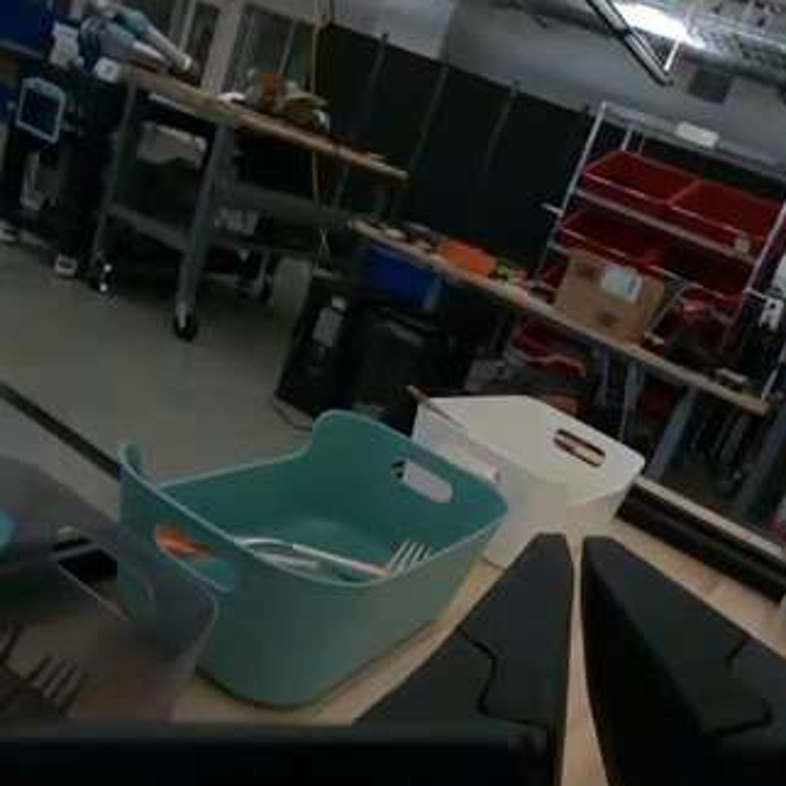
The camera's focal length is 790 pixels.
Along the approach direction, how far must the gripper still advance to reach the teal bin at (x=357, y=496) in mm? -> about 383 mm
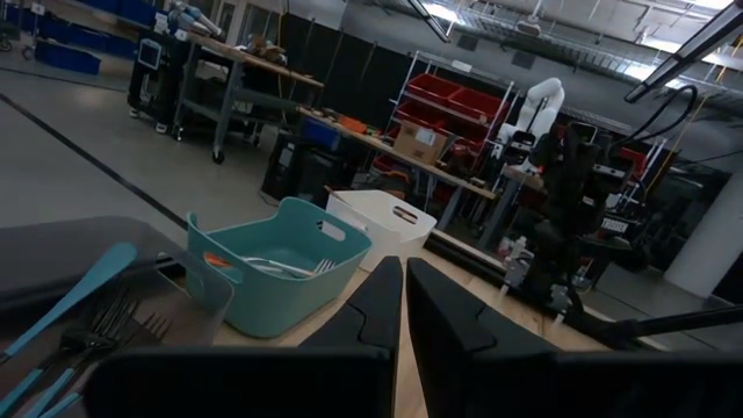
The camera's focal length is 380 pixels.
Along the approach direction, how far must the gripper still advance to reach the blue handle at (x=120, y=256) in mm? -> about 177 mm
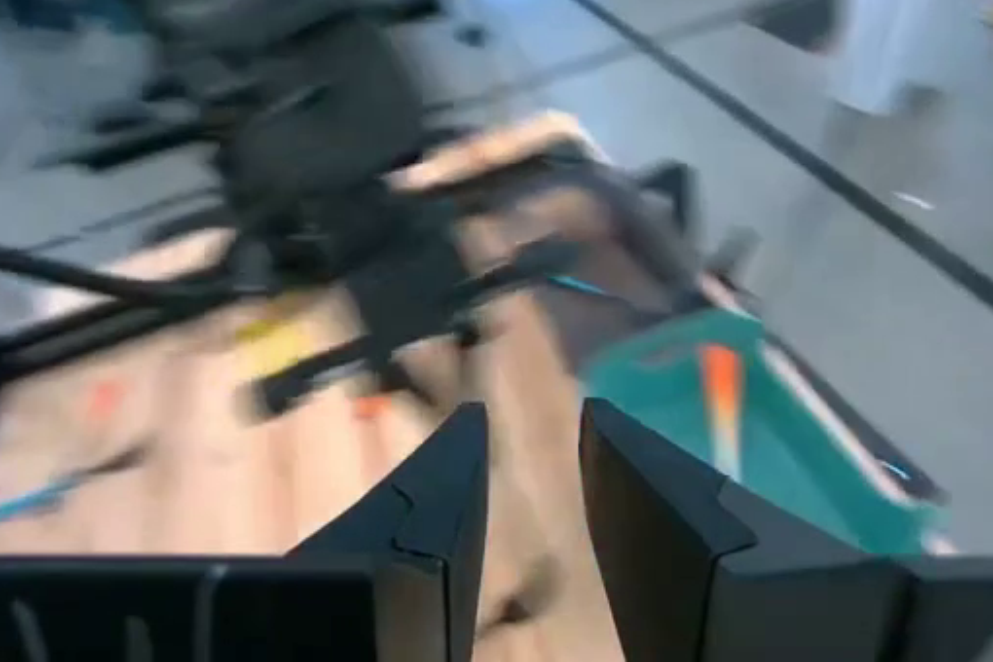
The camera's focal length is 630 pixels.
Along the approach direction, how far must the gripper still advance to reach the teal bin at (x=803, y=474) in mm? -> about 283 mm
